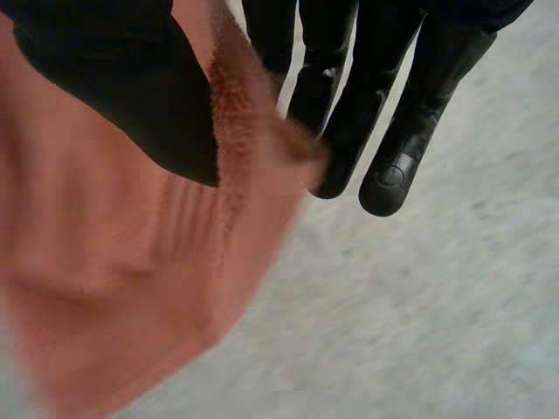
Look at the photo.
Less than 40 cm from the camera: is that where pixel 556,256 is?
1) No
2) Yes
=> 1
How far back from the lens is pixel 279,267?
1) 102.3 cm
2) 59.4 cm
=> 2
Estimate the distance between the camera and pixel 315,335.
1) 57.1 cm
2) 105.3 cm
=> 1
Need depth of pixel 461,134 from the camera.
1) 353.3 cm
2) 68.0 cm
3) 117.7 cm
4) 203.9 cm
=> 2
